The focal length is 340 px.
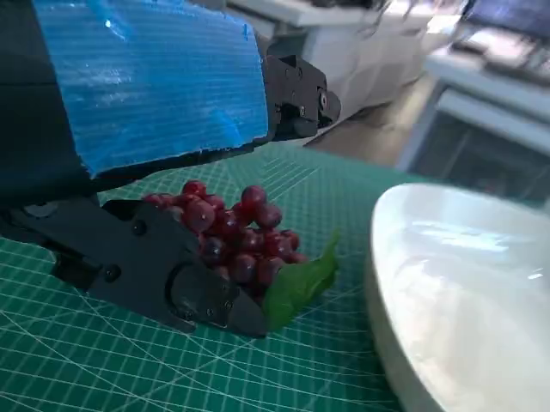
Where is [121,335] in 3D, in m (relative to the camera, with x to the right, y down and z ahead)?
(-0.088, 0.073, 0.193)

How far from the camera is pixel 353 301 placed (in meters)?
0.25

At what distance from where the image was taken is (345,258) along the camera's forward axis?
0.29 m

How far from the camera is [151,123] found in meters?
0.06

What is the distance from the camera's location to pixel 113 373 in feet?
0.57

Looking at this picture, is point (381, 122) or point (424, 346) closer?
point (424, 346)

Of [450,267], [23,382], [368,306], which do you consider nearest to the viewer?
[23,382]

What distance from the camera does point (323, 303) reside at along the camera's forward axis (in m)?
0.24

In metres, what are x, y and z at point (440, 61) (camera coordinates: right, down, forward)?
(0.542, -0.479, 1.087)

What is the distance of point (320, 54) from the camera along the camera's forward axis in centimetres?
176.0

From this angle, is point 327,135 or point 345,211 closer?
point 345,211

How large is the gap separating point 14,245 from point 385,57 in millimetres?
2864

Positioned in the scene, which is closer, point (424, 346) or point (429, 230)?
point (424, 346)

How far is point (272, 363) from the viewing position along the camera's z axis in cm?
19.9

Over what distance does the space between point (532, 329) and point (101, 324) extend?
1.034 feet

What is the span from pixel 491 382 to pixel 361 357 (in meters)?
0.09

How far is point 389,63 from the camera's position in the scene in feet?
9.20

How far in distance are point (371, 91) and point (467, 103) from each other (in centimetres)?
189.3

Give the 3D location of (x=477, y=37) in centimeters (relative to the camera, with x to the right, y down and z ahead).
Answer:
(82.2, -69.1, 134.6)

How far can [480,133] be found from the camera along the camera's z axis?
52.12 inches

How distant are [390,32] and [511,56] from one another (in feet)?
4.23

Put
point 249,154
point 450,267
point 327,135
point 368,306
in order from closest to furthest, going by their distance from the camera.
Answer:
point 368,306 < point 450,267 < point 249,154 < point 327,135

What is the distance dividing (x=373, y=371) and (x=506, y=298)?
0.16 meters
